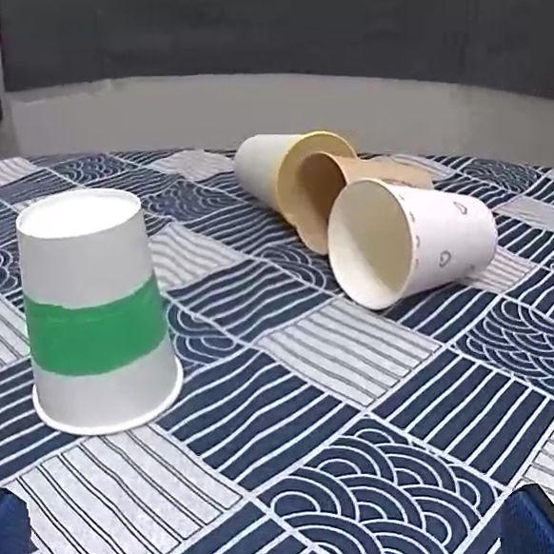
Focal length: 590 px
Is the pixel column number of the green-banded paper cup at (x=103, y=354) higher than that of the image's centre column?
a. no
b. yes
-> a
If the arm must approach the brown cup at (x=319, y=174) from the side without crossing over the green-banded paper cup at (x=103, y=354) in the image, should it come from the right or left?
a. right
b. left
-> a
